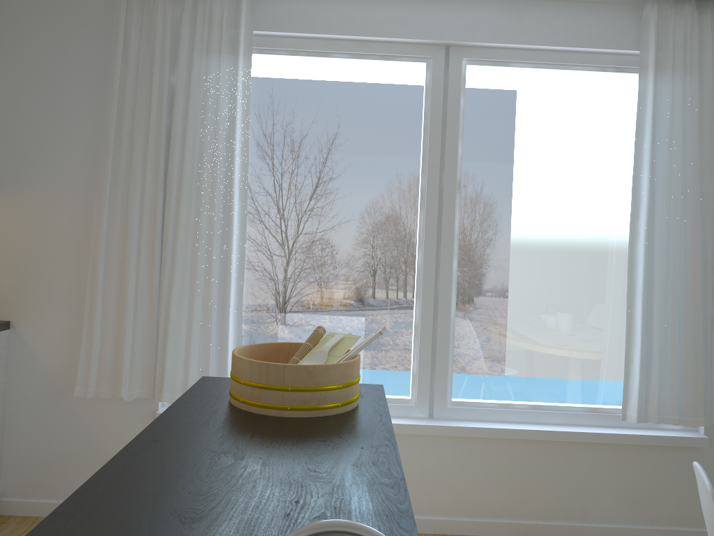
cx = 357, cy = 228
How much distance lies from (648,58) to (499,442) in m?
2.06

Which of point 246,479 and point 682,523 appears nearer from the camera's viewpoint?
point 246,479

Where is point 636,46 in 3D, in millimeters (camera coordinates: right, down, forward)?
(1423, -928, 3138)

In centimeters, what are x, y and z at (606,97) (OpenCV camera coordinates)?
(131, -69, 323)

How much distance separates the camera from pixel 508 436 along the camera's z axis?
3033mm

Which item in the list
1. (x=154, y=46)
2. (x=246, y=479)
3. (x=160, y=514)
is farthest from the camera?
(x=154, y=46)

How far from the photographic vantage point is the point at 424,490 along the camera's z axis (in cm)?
307

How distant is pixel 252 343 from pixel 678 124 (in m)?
2.39

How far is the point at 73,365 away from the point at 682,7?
3525mm

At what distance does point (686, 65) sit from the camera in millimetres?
3074

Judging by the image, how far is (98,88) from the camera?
3102 millimetres

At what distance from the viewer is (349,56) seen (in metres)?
3.20

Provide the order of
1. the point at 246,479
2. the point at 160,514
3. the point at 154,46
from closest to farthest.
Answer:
the point at 160,514 < the point at 246,479 < the point at 154,46

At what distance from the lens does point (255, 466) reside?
4.13 feet

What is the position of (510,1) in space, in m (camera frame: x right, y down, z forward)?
(0.78, -1.15, 3.14)

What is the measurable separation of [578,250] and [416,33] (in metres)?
1.39

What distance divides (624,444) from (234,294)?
2.08 meters

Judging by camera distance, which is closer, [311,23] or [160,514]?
[160,514]

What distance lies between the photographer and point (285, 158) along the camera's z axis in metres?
3.20

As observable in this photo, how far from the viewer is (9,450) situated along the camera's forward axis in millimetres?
3052

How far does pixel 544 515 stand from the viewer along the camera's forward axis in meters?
3.08

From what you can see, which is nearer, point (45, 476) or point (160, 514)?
point (160, 514)

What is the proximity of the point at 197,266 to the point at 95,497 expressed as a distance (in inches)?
76.5
